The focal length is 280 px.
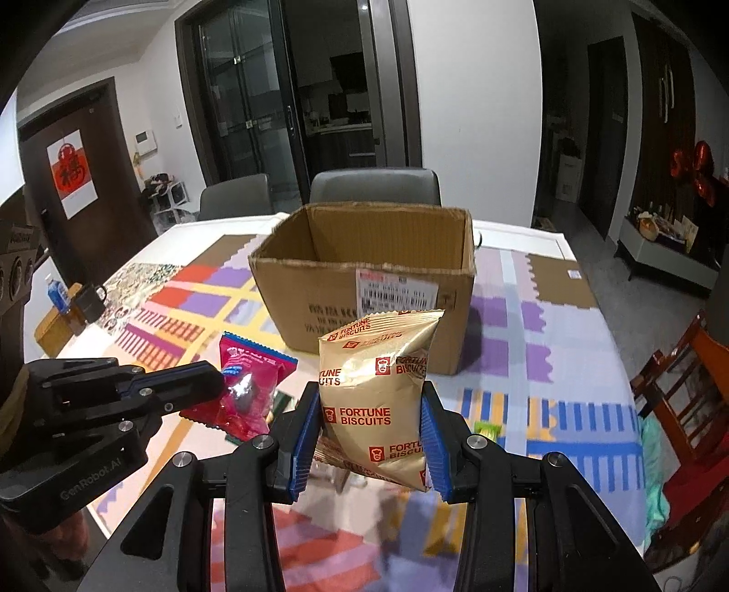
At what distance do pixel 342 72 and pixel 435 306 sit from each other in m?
3.861

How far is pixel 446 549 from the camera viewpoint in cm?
18.0

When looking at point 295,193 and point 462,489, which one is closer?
point 462,489

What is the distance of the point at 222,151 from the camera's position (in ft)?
5.287

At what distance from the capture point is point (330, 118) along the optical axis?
315.6 cm

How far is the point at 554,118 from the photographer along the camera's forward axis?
7.606ft

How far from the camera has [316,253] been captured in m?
0.436

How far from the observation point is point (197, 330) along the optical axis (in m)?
0.440

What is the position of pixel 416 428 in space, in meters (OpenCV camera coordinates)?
(0.018, 0.045, 0.102)

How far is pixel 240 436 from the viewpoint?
0.458 ft

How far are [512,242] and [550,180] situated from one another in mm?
3144

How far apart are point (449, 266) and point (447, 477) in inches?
13.65

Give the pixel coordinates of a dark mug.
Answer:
[89, 301]

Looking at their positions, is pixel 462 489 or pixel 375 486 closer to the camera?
pixel 462 489

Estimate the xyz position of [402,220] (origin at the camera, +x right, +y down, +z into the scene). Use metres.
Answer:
(0.044, -0.123, 0.355)

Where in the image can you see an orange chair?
(709, 350)

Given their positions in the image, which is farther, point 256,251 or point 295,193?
point 295,193

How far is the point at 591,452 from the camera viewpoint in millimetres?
213

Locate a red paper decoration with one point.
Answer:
[71,171]

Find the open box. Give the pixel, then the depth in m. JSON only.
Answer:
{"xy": [365, 291], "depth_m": 0.264}

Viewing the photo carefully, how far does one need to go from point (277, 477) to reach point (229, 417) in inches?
3.69
